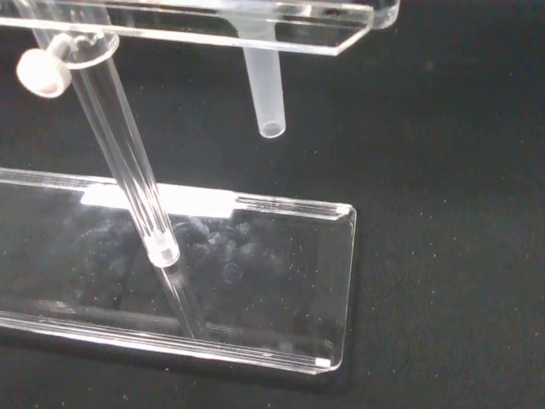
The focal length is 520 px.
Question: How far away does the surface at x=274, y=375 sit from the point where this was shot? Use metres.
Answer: 0.242

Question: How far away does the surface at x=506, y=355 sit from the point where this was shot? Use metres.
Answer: 0.245

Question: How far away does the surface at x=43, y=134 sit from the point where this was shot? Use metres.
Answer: 0.349

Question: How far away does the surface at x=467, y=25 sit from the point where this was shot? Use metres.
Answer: 0.406

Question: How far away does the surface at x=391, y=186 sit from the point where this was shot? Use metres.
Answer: 0.310

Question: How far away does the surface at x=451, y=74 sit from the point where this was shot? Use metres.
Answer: 0.371

